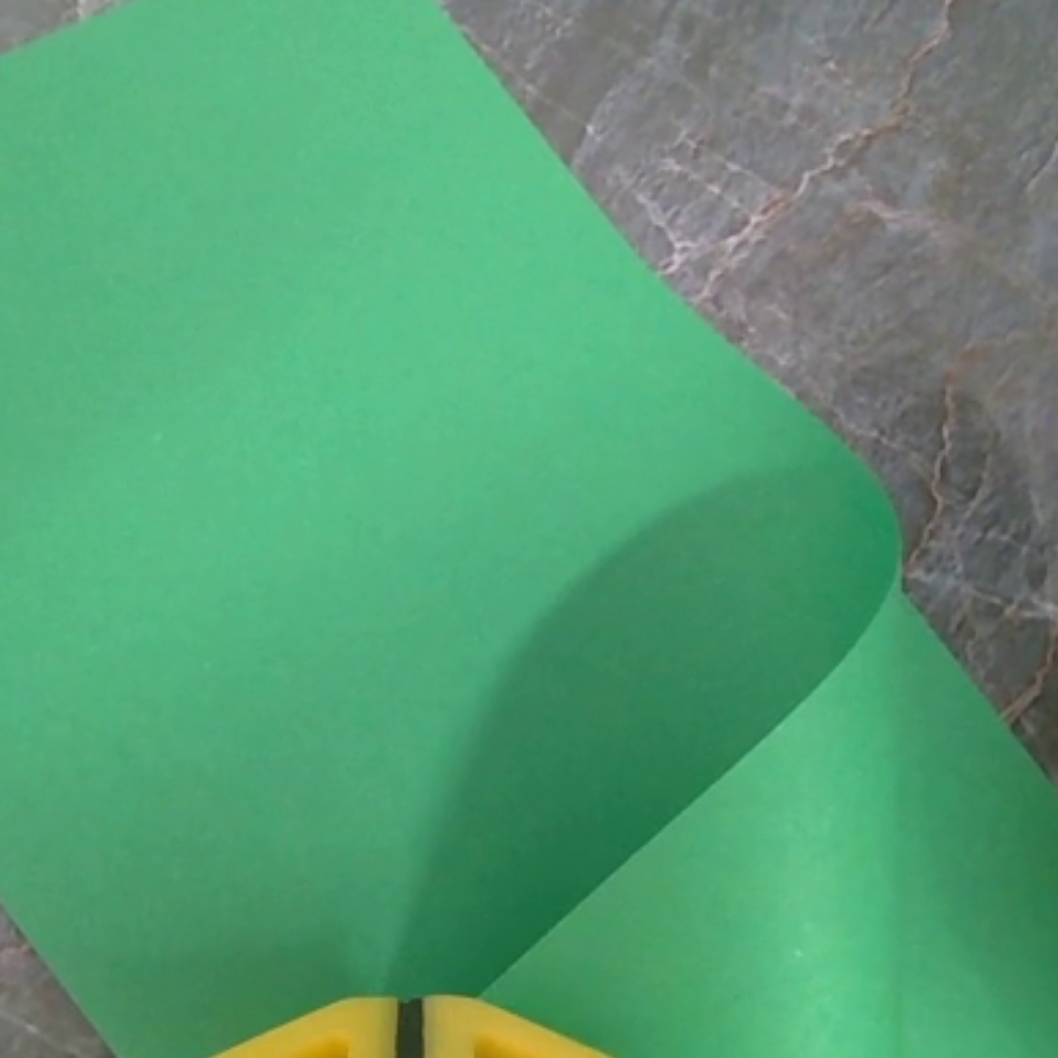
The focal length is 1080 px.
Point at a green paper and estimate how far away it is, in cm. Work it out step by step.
Position in the image: (333, 585)
Edge pixels: (104, 1034), (864, 471)
Size in the image = sqrt((864 - 104)^2 + (1034 - 471)^2) = 946 px
Actual size: about 9.9 cm
Depth = focal length * actual size / size in the image = 1080 * 9.9 / 946 = 11.3 cm
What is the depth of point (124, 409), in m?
0.109
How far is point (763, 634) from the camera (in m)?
0.116
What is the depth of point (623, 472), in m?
0.116
